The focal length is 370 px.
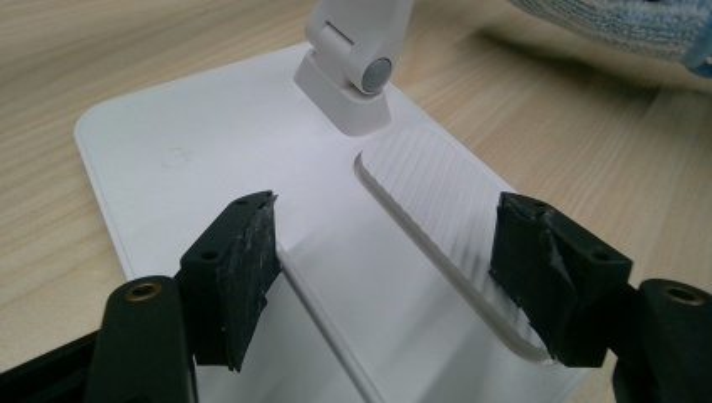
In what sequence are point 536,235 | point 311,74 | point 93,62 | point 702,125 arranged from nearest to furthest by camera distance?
1. point 536,235
2. point 311,74
3. point 93,62
4. point 702,125

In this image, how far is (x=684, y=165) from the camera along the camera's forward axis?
0.574 ft

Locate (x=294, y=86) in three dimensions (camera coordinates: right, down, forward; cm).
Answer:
(-2.7, -5.1, 16.0)

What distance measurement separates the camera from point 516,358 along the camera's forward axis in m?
0.087

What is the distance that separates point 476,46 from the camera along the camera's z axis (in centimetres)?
22.6

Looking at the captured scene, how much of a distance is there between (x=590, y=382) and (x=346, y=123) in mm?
113

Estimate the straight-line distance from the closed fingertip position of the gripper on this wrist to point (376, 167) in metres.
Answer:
0.027

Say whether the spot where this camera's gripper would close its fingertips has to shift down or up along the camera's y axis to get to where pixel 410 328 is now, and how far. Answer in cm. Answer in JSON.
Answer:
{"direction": "down", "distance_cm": 2.9}

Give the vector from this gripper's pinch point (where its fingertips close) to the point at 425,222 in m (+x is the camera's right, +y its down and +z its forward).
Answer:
(0.013, -0.001, 0.006)

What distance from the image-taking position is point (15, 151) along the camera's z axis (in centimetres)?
13.9

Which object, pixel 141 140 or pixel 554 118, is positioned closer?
pixel 141 140

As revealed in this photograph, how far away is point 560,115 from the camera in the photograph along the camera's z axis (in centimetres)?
19.0

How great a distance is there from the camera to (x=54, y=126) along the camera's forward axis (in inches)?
5.87

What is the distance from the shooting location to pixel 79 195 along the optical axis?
0.130 m

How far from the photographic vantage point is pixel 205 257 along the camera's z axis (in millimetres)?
64

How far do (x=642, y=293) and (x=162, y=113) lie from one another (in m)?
0.156

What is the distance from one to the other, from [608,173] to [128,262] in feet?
0.628

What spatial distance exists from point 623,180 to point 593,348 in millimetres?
127

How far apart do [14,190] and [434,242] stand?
14.7 centimetres

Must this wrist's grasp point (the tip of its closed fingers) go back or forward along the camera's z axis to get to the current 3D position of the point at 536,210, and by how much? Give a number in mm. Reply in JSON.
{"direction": "back", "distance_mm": 31}

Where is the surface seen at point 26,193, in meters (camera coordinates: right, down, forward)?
(-0.117, -0.003, 0.128)

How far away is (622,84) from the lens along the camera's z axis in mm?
216

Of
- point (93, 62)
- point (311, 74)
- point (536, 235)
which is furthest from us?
point (93, 62)

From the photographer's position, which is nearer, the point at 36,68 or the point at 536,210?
the point at 536,210

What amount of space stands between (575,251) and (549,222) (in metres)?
0.010

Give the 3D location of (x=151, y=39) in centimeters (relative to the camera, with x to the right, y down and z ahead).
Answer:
(-11.0, -8.8, 19.5)

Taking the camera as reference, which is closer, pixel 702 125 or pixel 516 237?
pixel 516 237
